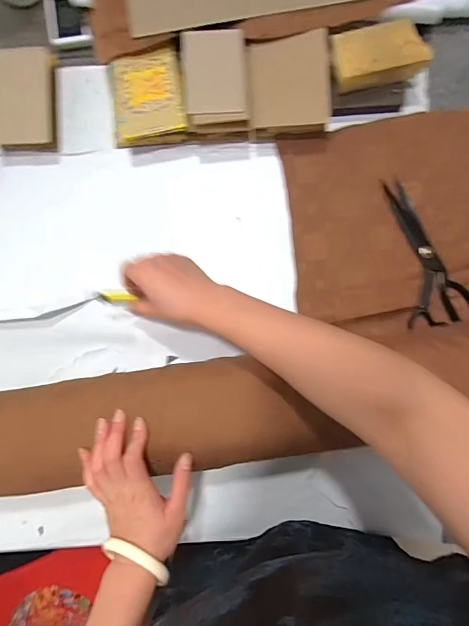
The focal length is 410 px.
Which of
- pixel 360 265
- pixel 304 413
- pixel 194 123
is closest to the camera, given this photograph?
pixel 304 413

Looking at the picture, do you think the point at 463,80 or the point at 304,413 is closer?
the point at 304,413

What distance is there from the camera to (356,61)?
20.53 inches

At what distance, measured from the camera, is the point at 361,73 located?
0.53m

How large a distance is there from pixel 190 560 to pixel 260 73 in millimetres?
664

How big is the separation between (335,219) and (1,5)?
23.53 inches

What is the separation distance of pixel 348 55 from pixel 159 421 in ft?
1.69

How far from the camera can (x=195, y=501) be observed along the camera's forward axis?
600 mm

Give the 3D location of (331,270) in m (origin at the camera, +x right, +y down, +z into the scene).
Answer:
(0.140, -0.061, 0.584)

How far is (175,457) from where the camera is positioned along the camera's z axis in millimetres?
464

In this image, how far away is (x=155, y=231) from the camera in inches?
23.51

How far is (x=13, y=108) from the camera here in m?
0.56

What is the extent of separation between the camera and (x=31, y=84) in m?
0.56

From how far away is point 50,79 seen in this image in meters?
0.56

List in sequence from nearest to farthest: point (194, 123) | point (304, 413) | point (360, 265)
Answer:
1. point (304, 413)
2. point (194, 123)
3. point (360, 265)

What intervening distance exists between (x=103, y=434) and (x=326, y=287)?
1.153ft

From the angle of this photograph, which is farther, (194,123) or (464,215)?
(464,215)

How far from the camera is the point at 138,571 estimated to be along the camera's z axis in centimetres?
42.1

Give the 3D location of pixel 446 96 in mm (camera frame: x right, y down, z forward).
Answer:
(306, -312, 586)

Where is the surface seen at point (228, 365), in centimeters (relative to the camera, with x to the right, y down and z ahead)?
(-0.8, 6.6, 51.5)

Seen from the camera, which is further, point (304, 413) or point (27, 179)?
point (27, 179)

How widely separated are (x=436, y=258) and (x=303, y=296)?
0.19 meters

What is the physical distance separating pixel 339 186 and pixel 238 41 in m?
0.23
